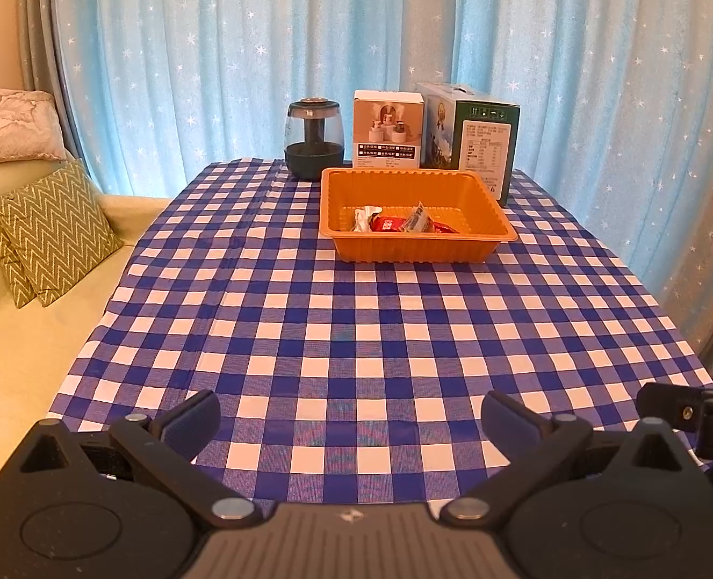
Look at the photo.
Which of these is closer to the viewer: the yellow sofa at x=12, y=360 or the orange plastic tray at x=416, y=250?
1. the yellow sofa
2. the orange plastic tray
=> 2.
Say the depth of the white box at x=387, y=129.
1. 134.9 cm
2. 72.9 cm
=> 2.
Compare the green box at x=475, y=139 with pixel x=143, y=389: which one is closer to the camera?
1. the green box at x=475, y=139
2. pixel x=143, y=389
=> 2.
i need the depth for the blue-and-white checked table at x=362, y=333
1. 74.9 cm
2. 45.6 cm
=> 2.
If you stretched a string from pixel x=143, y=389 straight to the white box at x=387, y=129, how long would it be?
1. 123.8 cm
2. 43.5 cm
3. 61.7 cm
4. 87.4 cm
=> 3.
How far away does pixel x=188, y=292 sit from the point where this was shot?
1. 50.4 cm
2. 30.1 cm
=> 1.
